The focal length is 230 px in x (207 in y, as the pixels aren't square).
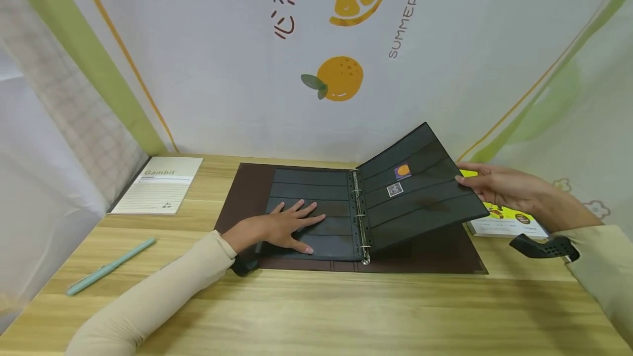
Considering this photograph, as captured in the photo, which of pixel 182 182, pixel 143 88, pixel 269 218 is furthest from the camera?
pixel 182 182

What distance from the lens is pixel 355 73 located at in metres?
0.467

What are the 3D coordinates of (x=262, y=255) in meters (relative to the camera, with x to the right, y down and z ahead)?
(-0.107, 0.168, 0.452)

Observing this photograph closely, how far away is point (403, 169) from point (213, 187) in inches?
18.23

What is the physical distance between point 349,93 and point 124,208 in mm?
565

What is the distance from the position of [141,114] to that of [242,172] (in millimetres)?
264

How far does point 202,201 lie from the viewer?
544mm

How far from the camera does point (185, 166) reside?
61.8 centimetres

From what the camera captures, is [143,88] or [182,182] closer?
[143,88]

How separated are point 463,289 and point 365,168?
35.0cm

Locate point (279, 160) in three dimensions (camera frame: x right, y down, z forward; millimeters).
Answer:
(-110, -56, 669)

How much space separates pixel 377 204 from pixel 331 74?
0.316 meters

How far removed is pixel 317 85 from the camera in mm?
481

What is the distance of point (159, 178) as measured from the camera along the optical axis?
1.900ft

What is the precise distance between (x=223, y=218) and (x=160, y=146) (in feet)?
1.026

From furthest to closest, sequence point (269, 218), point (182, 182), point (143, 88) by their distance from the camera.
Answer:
point (182, 182) → point (143, 88) → point (269, 218)

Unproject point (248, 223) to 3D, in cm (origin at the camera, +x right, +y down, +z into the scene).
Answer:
(-12.0, 8.7, 39.9)

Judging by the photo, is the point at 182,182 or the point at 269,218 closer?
the point at 269,218

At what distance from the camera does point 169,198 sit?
0.539m

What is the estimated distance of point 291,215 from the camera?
49.2 cm

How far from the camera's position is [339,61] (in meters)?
0.448

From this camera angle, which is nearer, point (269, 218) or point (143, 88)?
point (269, 218)

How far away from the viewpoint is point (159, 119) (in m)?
0.571
